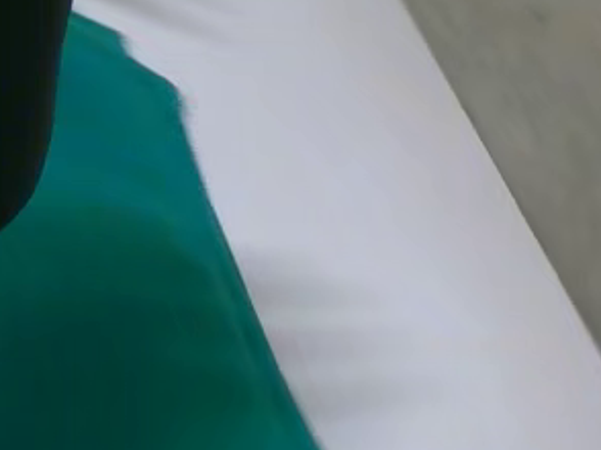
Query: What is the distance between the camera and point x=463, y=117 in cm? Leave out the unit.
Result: 67.9
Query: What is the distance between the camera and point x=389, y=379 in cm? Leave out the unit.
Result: 40.2
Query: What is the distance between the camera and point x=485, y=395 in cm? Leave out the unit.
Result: 45.2
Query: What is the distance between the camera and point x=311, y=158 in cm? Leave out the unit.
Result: 45.6
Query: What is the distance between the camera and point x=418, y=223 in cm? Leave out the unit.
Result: 50.5
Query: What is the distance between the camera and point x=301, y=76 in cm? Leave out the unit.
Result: 50.2
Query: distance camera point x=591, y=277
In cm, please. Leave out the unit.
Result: 61.2
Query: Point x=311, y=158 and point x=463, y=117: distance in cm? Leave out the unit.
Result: 26.4
